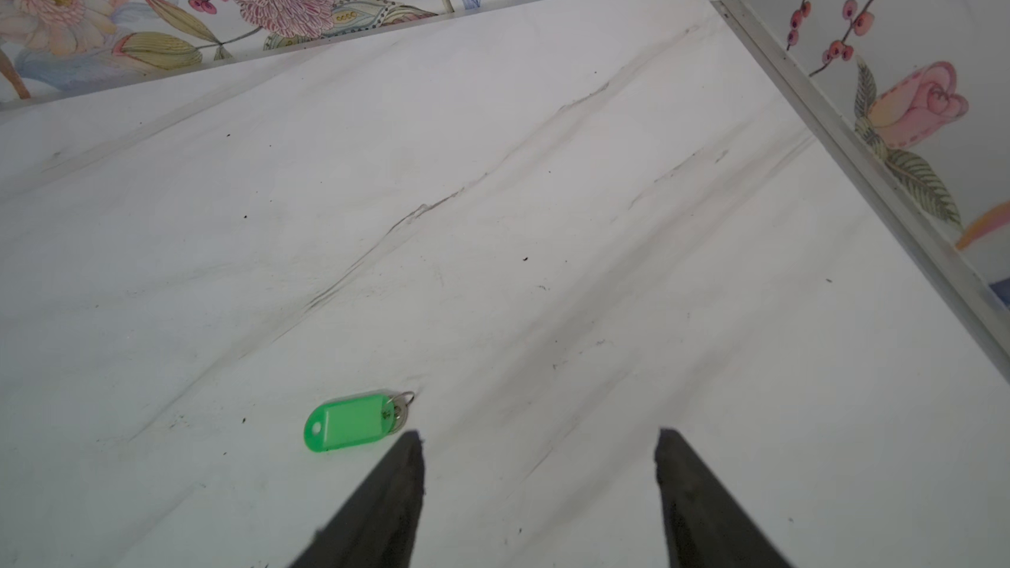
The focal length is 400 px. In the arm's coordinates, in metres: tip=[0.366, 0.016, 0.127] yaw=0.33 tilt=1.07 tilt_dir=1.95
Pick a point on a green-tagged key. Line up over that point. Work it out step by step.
Green-tagged key: at (349, 422)
Going straight down, the gripper lands at: (553, 488)
Offset right in the picture ≈ -0.106 m
Offset up in the picture ≈ 0.029 m
Picture right, in the arm's axes = (cos(yaw), sin(yaw)) = (cos(0.33), sin(0.33)) = (0.946, 0.324)
Picture up, in the arm's axes = (-sin(yaw), cos(yaw)) = (-0.324, 0.946)
Move = offset right · picture right + offset up · picture up = -0.106 · (0.946, 0.324) + 0.029 · (-0.324, 0.946) = (-0.110, -0.007) m
Goal = tip + move = (0.366, 0.016) + (-0.110, -0.007) = (0.256, 0.009) m
Distance to move = √((-0.110)² + (-0.007)²) = 0.110 m
Already lined up (within 0.02 m)? 0.110 ≥ 0.02, so no
